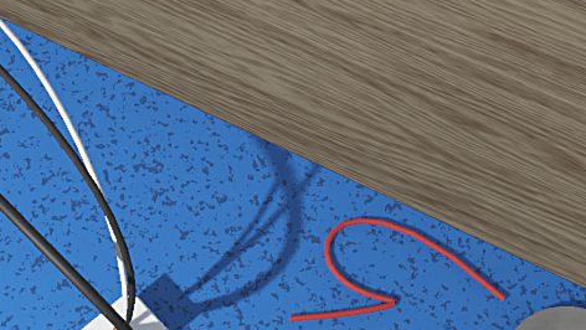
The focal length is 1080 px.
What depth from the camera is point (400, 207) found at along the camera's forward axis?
114.0 cm

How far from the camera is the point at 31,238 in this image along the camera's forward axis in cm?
85.7

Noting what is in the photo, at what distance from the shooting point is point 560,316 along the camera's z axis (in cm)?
109.1

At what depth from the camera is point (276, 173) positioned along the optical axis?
3.749 ft

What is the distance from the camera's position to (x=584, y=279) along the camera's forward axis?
1.89 metres

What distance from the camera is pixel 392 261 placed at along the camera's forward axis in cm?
111.1

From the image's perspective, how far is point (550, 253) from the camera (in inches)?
75.00

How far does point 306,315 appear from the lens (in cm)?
106.7
